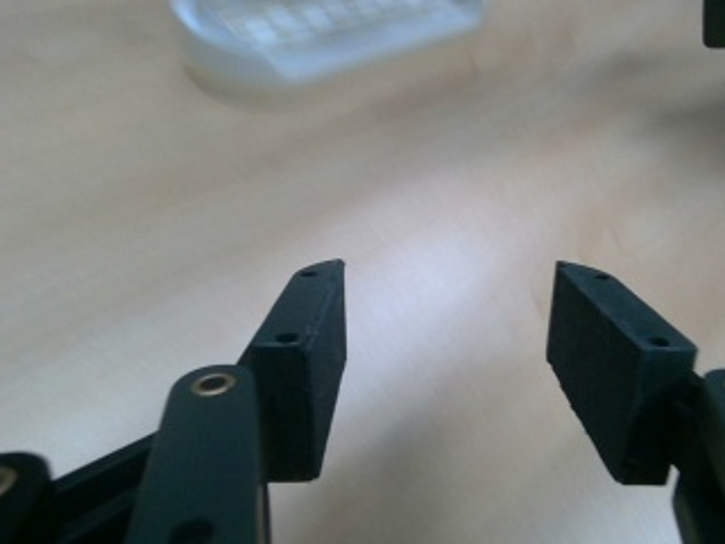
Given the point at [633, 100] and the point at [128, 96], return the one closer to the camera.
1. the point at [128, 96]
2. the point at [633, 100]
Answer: 1
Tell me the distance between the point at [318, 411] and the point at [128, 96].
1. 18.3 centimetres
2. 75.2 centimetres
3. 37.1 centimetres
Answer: 1
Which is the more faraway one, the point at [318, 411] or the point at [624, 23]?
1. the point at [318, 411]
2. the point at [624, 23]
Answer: 2
